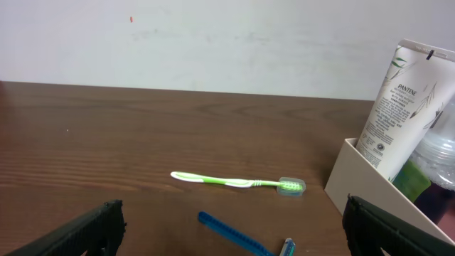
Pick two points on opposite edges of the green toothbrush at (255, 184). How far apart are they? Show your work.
Physical size ≈ 17.6 cm
Edges: (181, 180), (305, 187)
Size in the image = √((305 - 181)² + (187 - 180)²) = 124 px
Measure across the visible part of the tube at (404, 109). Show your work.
Physical size ≈ 5.8 cm
Edges: (377, 98), (433, 121)
Size in the image = √((433 - 377)² + (121 - 98)²) = 61 px
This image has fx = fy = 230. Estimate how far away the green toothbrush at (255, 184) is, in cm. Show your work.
Distance = focal length × physical size / size in the image = 230 × 17.6 / 124 = 32.6 cm
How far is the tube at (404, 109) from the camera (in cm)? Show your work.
Distance = focal length × physical size / size in the image = 230 × 5.8 / 61 = 21.9 cm
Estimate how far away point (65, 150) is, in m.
0.380
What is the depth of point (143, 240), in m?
0.257
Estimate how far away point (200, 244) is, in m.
0.257
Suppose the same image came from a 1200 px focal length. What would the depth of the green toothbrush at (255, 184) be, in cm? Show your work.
Distance = focal length × physical size / size in the image = 1200 × 17.6 / 124 = 170.3 cm
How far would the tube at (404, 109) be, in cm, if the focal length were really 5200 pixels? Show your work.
Distance = focal length × physical size / size in the image = 5200 × 5.8 / 61 = 494.4 cm
